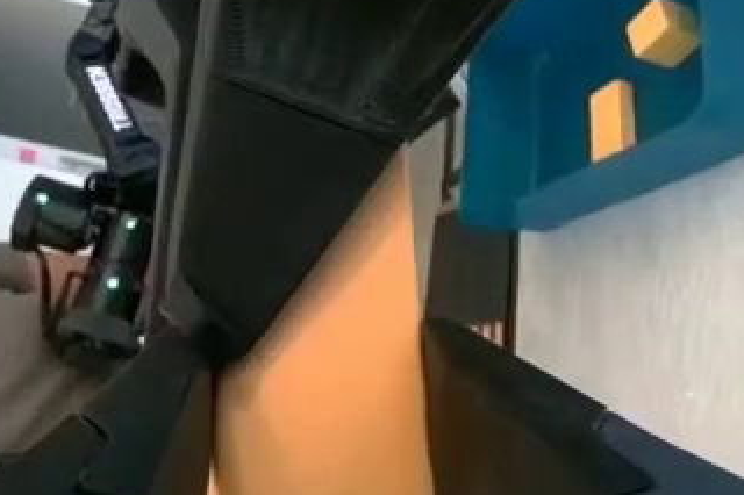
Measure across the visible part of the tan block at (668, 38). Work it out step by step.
Real span ~ 4.4 cm
Edges: (641, 11), (687, 57)
Span in pixels = sqrt((687 - 641)**2 + (57 - 11)**2) = 65 px
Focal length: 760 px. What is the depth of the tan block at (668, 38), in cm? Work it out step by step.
Distance = focal length * real span / span in pixels = 760 * 4.4 / 65 = 51.4 cm
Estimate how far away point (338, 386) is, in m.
0.104
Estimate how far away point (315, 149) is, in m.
0.102
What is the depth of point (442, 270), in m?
0.788
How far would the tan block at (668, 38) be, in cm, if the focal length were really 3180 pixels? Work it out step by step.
Distance = focal length * real span / span in pixels = 3180 * 4.4 / 65 = 215.3 cm
